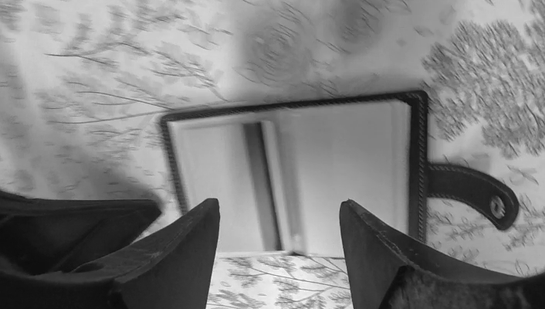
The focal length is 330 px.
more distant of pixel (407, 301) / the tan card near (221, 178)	tan card near (221, 178)
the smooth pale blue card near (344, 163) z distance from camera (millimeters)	189
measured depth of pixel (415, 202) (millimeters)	187
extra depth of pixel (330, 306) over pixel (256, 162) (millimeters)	33
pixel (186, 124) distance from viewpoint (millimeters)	204
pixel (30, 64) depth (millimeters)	235
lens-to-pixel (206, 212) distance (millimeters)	124
